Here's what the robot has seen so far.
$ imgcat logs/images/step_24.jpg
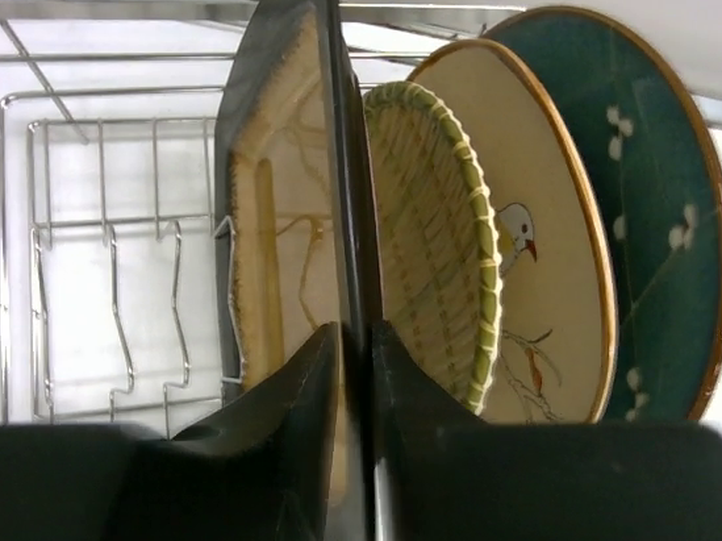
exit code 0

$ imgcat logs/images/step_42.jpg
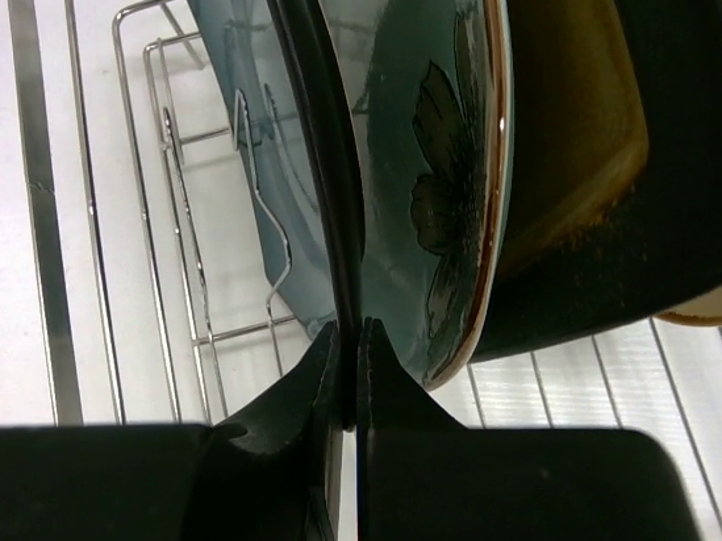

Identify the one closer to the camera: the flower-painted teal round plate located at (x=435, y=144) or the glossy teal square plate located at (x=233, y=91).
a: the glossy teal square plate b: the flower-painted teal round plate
b
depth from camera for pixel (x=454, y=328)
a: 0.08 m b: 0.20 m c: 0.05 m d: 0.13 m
d
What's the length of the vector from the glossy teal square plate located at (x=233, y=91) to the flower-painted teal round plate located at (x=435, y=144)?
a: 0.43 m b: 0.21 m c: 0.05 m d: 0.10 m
d
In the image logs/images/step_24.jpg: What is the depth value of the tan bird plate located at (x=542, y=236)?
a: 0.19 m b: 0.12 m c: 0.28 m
a
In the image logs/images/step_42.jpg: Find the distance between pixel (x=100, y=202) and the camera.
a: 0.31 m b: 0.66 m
a
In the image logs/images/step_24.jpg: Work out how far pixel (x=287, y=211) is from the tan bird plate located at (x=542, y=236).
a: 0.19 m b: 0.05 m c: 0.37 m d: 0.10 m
d
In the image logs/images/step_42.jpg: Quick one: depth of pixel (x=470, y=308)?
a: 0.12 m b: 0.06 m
a
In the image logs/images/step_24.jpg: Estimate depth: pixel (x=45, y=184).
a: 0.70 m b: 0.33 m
b
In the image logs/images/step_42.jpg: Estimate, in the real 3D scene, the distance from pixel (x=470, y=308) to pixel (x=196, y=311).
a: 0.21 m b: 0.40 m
a
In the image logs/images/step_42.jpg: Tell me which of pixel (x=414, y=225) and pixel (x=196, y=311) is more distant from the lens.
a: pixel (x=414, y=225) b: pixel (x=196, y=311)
b
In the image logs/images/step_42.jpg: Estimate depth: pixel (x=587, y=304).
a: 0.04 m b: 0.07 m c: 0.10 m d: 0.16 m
c
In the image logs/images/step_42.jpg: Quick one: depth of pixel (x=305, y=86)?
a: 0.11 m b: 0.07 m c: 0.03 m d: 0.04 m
a
